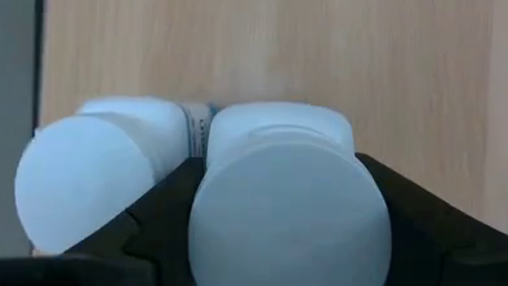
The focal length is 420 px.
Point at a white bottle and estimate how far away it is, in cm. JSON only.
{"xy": [289, 231], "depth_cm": 7.6}
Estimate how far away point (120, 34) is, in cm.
19.4
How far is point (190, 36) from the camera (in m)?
0.187
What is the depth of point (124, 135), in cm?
9.9
